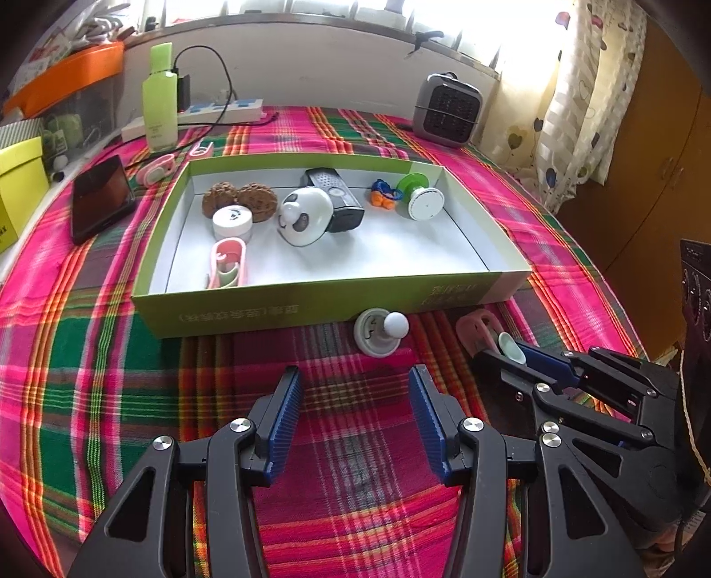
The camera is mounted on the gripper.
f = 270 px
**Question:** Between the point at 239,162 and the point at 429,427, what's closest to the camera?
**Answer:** The point at 429,427 is the nearer one.

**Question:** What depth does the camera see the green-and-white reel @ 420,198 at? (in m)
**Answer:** Roughly 0.207 m from the viewpoint.

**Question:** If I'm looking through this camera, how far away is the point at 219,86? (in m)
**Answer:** Approximately 0.392 m.

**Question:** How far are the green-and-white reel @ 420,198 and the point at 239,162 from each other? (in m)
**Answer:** Just about 0.151 m.

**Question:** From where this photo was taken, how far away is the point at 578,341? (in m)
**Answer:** Roughly 0.184 m.

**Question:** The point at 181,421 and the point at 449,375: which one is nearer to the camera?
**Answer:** The point at 181,421 sits closer.

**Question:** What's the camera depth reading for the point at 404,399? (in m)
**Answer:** The depth is 0.131 m.

